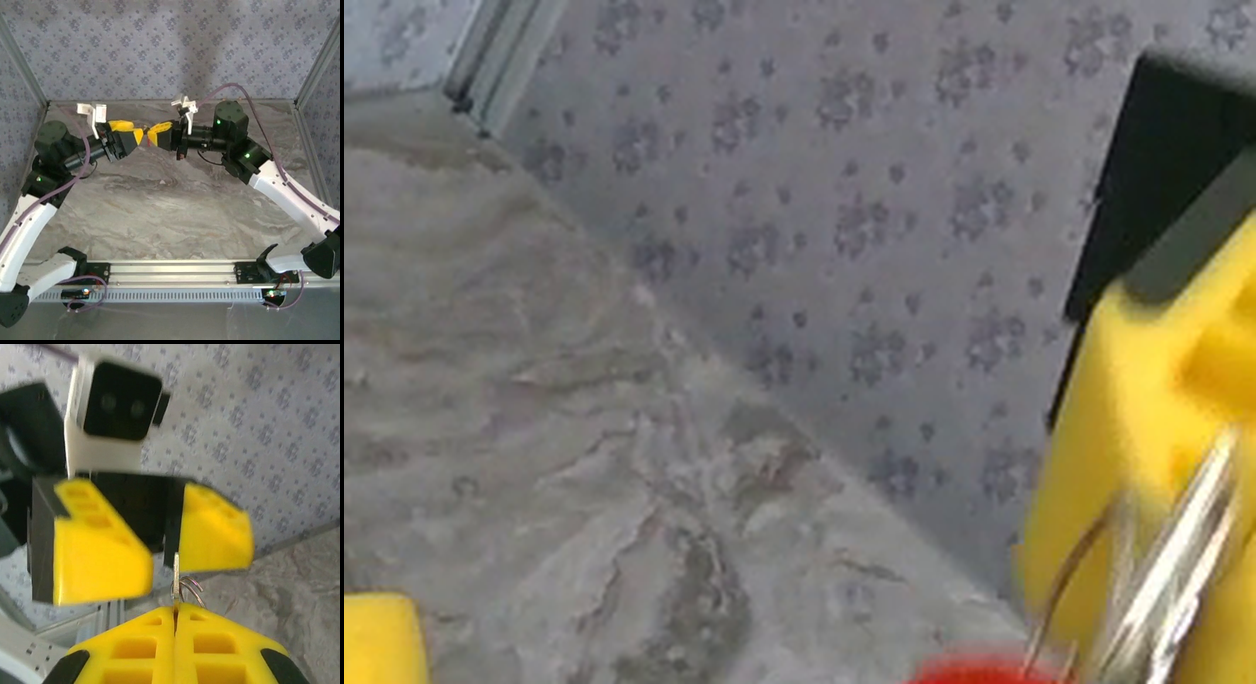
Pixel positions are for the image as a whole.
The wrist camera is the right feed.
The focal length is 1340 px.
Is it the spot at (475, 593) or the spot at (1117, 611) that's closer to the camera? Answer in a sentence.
Measured from the camera, the closer of the spot at (475, 593) and the spot at (1117, 611) is the spot at (1117, 611).
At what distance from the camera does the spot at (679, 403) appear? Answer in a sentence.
By my estimate, the spot at (679, 403) is 81.6 centimetres from the camera.
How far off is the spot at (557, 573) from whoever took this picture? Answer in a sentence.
The distance between the lens and the spot at (557, 573) is 67.0 centimetres.
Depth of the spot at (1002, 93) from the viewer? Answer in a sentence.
Measured from the camera, the spot at (1002, 93) is 81.9 centimetres away.
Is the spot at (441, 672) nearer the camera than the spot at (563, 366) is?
yes
